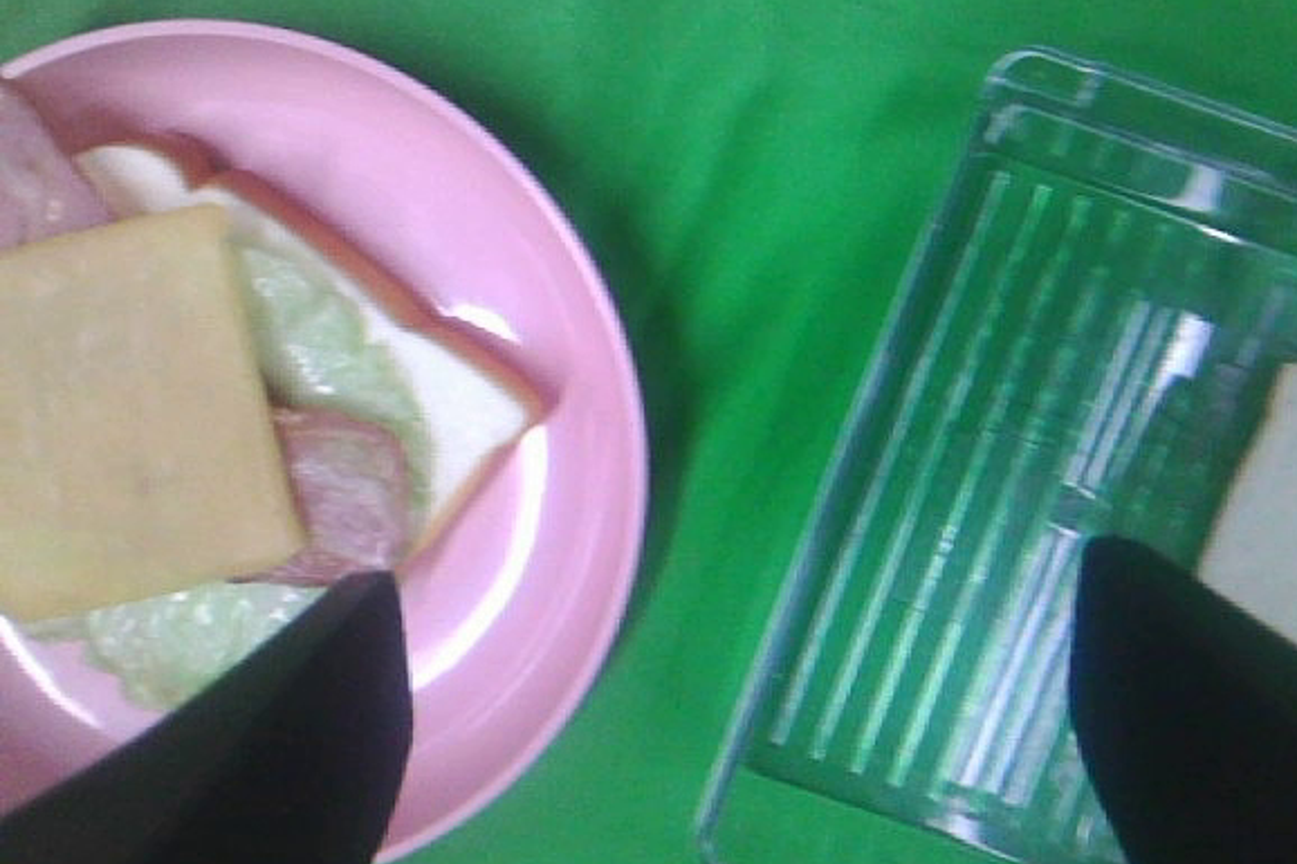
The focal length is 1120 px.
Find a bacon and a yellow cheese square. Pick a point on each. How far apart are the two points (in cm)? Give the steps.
Bacon: at (48, 200), depth ~ 25.9 cm
Yellow cheese square: at (142, 465), depth ~ 26.3 cm
Offset in the image plane ~ 6.4 cm
Depth offset = 26.3 - 25.9 = 0.4 cm
Total distance = sqrt(offset in the image plane**2 + depth offset**2) = sqrt(6.4**2 + 0.4**2) = 6.4 cm
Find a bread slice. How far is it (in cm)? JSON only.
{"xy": [476, 402], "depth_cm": 27.2}
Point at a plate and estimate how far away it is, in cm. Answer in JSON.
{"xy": [517, 600], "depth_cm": 29.1}
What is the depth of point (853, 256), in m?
0.288
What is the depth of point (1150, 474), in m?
0.292
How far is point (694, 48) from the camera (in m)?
0.285
